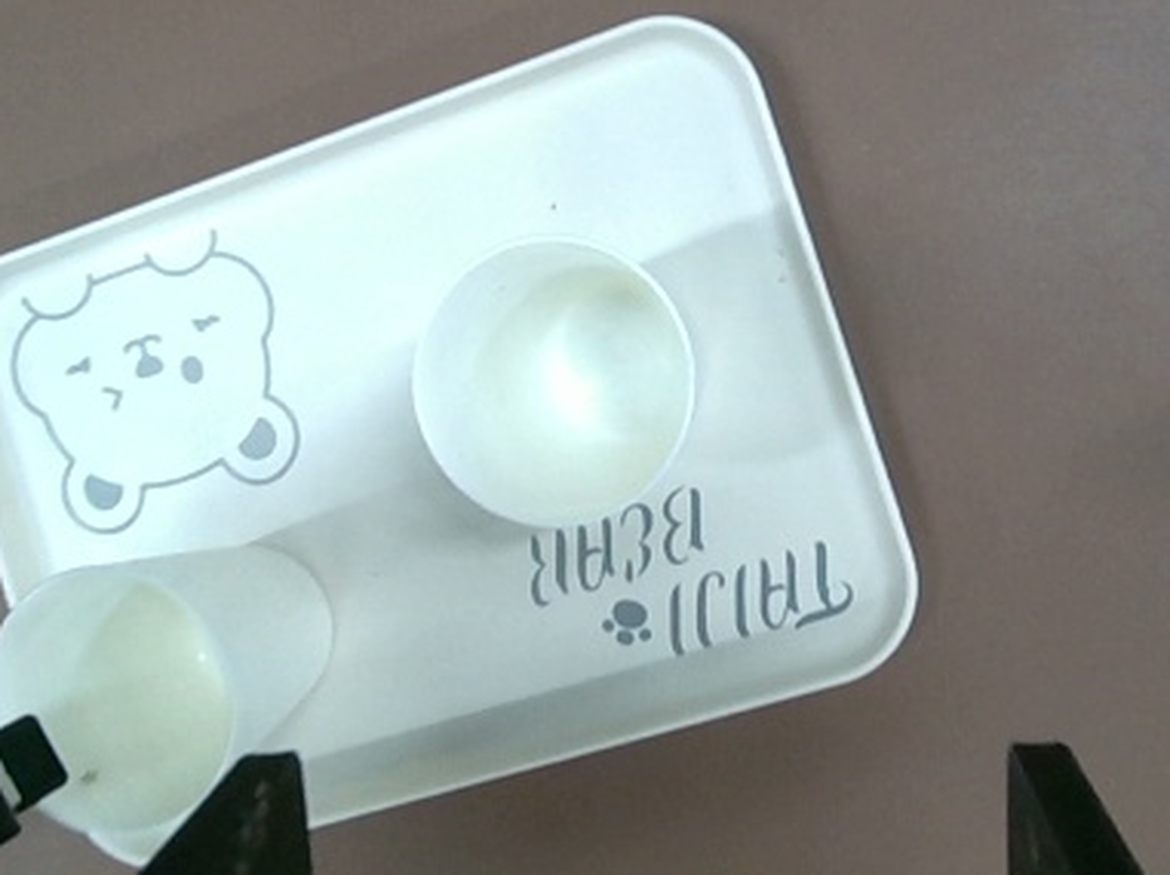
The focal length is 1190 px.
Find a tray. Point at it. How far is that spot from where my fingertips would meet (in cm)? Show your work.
Where the fingertips would meet: at (657, 769), depth ≈ 16.4 cm
Tray: at (499, 646), depth ≈ 40.2 cm
Ahead = object depth - fingertip depth = 40.2 - 16.4 = 23.8 cm
Right of the fingertips ≈ -6.9 cm
Down from the fingertips ≈ 4.5 cm
Straight-line distance = √(ahead² + right² + down²) = √(23.8² + (-6.9)² + 4.5²) = 25.2 cm
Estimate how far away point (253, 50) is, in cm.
41.2
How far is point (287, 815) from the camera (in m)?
0.144
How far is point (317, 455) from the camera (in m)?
0.412
